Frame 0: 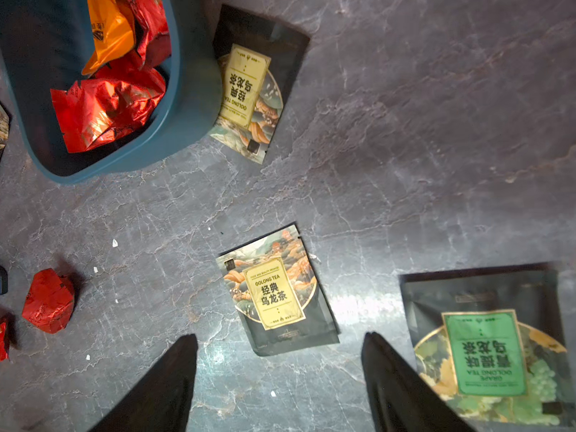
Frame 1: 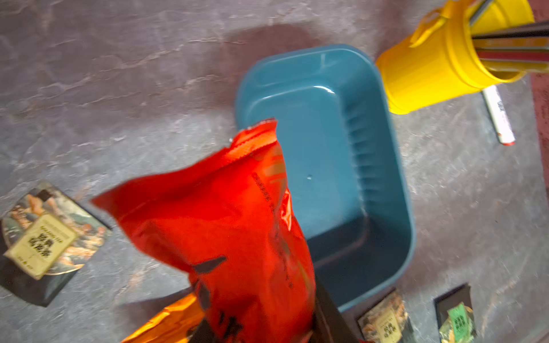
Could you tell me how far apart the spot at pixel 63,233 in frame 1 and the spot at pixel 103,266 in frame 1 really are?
4.8 centimetres
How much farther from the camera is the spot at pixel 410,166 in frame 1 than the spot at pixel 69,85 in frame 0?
8.8 centimetres
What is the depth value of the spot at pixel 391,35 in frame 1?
29.0 centimetres
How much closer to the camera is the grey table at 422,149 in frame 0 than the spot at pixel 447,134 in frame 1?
16.1 centimetres
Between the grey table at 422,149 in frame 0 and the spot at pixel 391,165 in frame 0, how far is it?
1.9 centimetres
